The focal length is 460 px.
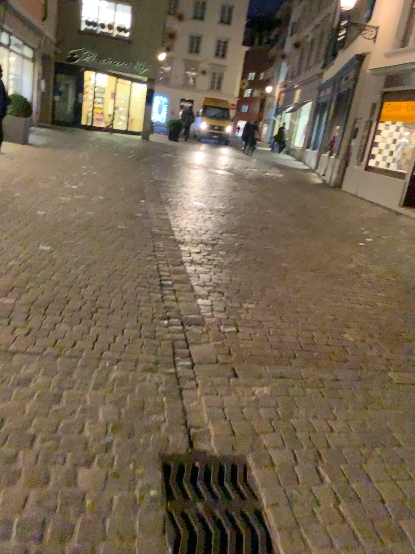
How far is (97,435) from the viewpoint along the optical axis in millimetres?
1937

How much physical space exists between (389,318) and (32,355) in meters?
2.83

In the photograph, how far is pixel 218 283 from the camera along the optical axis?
402 centimetres

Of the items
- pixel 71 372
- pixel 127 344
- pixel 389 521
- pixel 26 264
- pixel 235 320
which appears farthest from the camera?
pixel 26 264

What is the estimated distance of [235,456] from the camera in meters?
1.98

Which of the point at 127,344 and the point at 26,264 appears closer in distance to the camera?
the point at 127,344

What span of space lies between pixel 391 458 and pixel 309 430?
379 millimetres

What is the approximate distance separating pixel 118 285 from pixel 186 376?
130 centimetres

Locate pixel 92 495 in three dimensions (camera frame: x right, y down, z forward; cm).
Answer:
(-41, 80, 164)

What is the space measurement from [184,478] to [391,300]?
307 cm

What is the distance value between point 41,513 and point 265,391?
1.30m

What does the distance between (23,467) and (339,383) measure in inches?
69.4

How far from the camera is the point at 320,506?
176 cm

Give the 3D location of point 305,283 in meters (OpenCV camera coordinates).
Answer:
(0.94, 0.12, 4.38)

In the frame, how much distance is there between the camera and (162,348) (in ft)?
9.10

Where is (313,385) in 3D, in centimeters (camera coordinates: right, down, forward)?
(61, 65, 262)

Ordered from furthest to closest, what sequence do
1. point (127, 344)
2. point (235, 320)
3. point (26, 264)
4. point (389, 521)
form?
point (26, 264), point (235, 320), point (127, 344), point (389, 521)

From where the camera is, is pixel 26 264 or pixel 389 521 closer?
pixel 389 521

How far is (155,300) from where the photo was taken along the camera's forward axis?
3445 mm

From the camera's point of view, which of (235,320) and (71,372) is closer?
(71,372)

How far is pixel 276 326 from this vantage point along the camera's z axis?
3330 mm

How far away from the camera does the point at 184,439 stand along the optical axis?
2027mm

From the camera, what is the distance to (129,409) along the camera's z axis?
7.05ft
